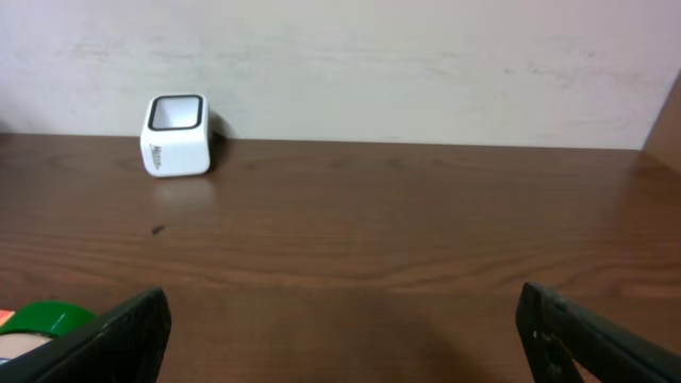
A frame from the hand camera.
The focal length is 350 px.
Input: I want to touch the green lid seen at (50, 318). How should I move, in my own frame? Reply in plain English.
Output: In the end effector's own frame, reaching the green lid seen at (50, 318) takes a move of 17.6 cm to the left, 8.7 cm down and 8.4 cm forward.
